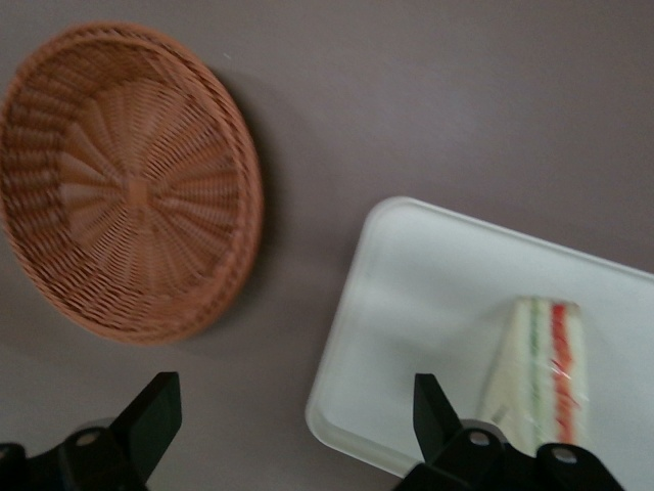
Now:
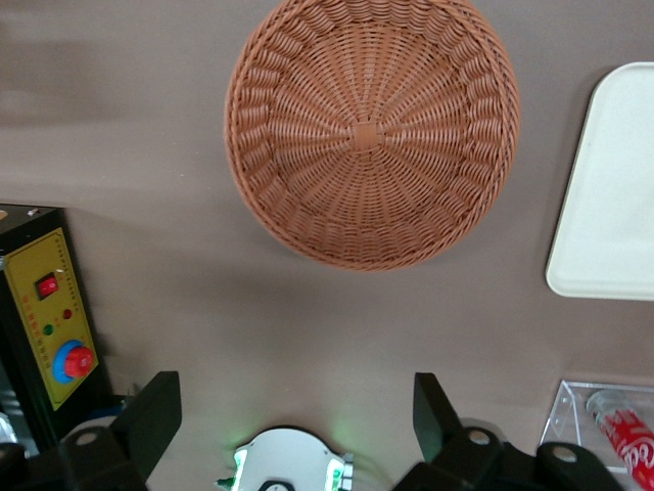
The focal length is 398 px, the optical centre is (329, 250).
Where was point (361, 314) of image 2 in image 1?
[120, 385]
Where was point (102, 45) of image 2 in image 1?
out of view
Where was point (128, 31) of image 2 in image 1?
out of view
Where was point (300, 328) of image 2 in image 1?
[61, 379]
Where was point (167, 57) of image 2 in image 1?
out of view
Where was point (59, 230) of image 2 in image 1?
out of view
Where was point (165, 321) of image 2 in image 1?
out of view
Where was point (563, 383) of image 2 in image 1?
out of view
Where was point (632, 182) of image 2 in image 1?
[405, 331]
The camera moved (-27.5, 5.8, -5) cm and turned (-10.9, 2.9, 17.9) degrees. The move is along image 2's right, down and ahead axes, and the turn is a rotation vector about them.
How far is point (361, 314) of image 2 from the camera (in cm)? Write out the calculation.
Same point in image 1: (120, 385)
Lens distortion: small
Corrected for the turn = (120, 385) rotated by (10.9, -2.9, -17.9) degrees = (146, 366)
Disparity in x = 146 − 361 = -215 px
Pixels from centre = 146 − 329 = -183 px
Depth = (focal length × move right − pixels from centre × move ahead) ÷ disparity = (398 × (-27.5) − (-183) × (-5)) ÷ (-215) = (-10945 − 915) ÷ (-215) = -11860 ÷ (-215) = 55.2 cm
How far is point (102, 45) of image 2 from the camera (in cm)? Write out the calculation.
Same point in image 1: out of view, so can't triangulate
Estimated depth ≈ 43.4 cm
